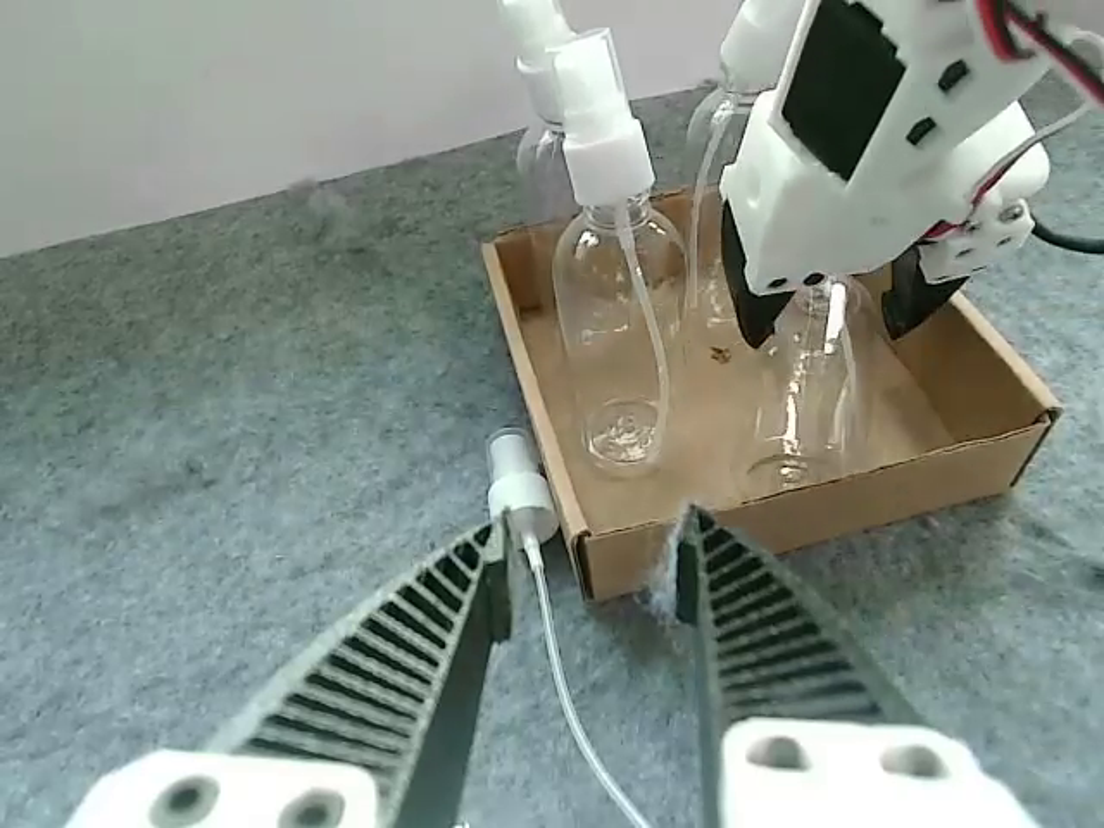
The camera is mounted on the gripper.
Question: What depth does the camera see the bottle at (x=618, y=266) at (millimetres)? Just the number.
Answer: 224

Question: Any idea how wide the bottle at (x=618, y=266) is (millimetres)? Just the number.
Answer: 38

